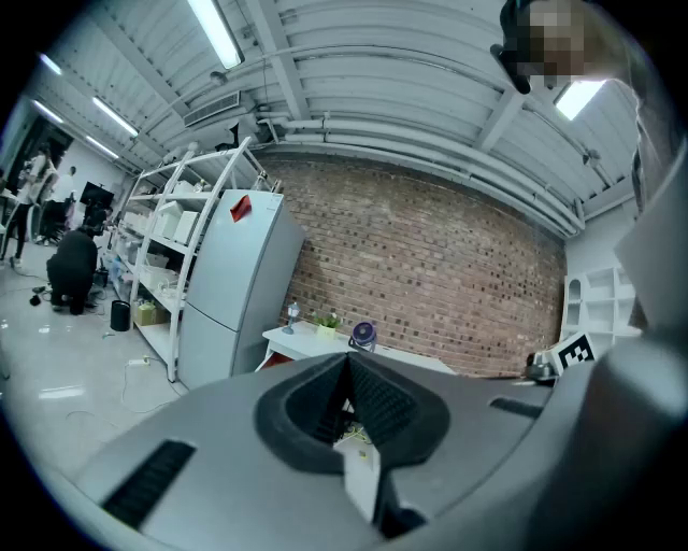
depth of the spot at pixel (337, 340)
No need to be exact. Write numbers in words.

One hundred eight centimetres

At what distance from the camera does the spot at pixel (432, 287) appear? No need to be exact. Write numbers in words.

One hundred twenty-eight centimetres

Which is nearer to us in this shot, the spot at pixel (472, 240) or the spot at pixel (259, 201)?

The spot at pixel (259, 201)

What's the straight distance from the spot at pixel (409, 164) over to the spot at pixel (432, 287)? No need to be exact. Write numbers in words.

One hundred thirty centimetres

